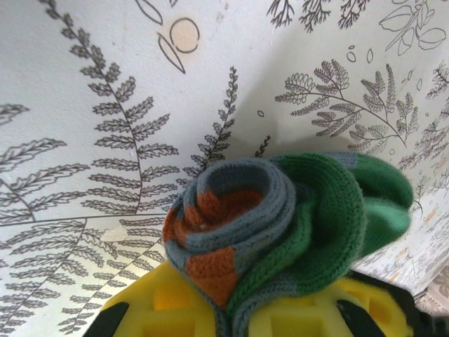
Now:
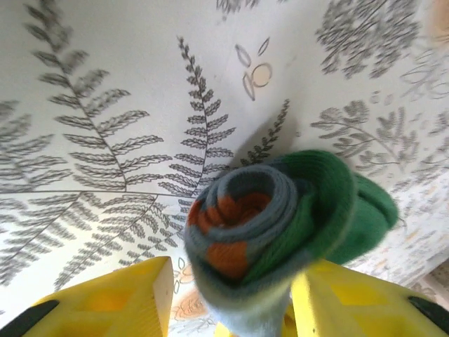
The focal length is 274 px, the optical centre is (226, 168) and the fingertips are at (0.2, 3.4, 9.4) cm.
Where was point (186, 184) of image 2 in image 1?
[123, 198]
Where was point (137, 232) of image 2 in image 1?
[74, 271]
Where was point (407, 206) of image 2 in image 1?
[419, 184]
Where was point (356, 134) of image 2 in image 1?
[338, 105]
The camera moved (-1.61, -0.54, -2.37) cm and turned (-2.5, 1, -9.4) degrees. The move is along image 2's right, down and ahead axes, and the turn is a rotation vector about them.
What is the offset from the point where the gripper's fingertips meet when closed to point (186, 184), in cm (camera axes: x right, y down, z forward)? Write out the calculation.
Match in image 1: (123, 198)
Lens distortion: small
With the camera's turn undone = (123, 198) rotated by (2.5, -1, 9.4) degrees = (115, 169)
Disparity in x = 115 - 186 = -71 px
Pixels from centre = 115 - 226 = -111 px
Depth = (focal length × move right - pixels from centre × move ahead) / disparity = (274 × (-1.61) - (-111) × (-2.37)) / (-71) = (-441.14 - 263.07) / (-71) = -704.21 / (-71) = 9.9 cm
Right of the camera = (x - centre x) × depth / focal length = (186 - 226) × 9.9 / 274 = -1.4 cm
Down from the camera = (y - centre y) × depth / focal length = (184 - 168) × 9.9 / 274 = 0.6 cm
From the fingertips = (right, down, depth) - fingertips = (-1.4, 0.6, 9.9) - (0.2, 3.4, 9.4) = (-1.6, -2.8, 0.5) cm
If I closed now, would that point be between the fingertips? no
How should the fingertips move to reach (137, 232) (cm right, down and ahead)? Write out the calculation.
Match in image 1: (74, 271)
Lens distortion: small
With the camera's turn undone = (74, 271) rotated by (2.5, -1, 9.4) degrees = (56, 232)
Disparity in x = 56 - 137 = -81 px
Pixels from centre = 56 - 226 = -170 px
Depth = (focal length × move right - pixels from centre × move ahead) / disparity = (274 × (-1.61) - (-170) × (-2.37)) / (-81) = (-441.14 - 402.9) / (-81) = -844.04 / (-81) = 10.4 cm
Right of the camera = (x - centre x) × depth / focal length = (137 - 226) × 10.4 / 274 = -3.4 cm
Down from the camera = (y - centre y) × depth / focal length = (232 - 168) × 10.4 / 274 = 2.4 cm
From the fingertips = (right, down, depth) - fingertips = (-3.4, 2.4, 10.4) - (0.2, 3.4, 9.4) = (-3.6, -1.0, 1.0) cm
If I closed now, would that point be between the fingertips? maybe
